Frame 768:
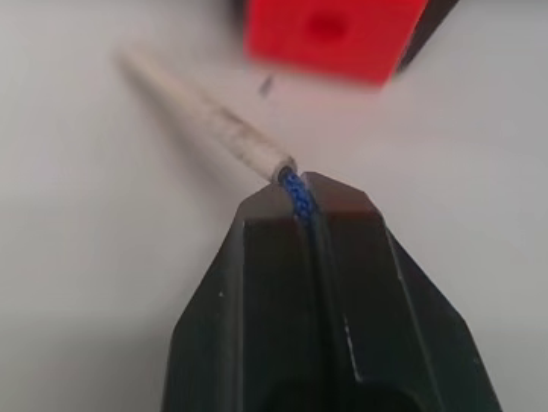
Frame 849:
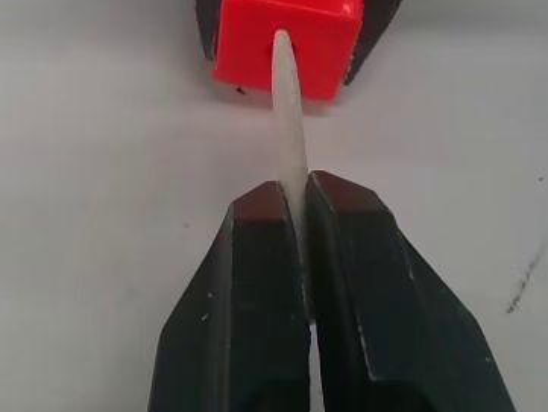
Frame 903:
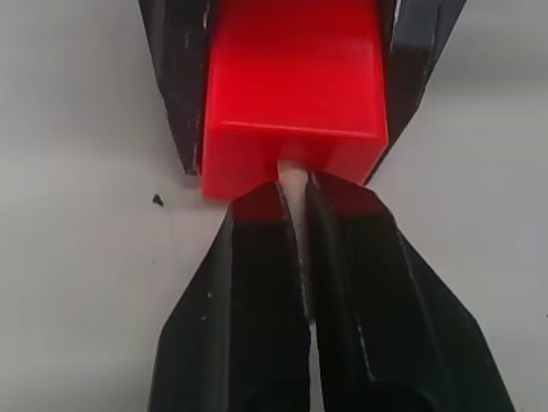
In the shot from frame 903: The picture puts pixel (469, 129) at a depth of 125 mm.
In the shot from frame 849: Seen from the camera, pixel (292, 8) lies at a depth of 119 mm.
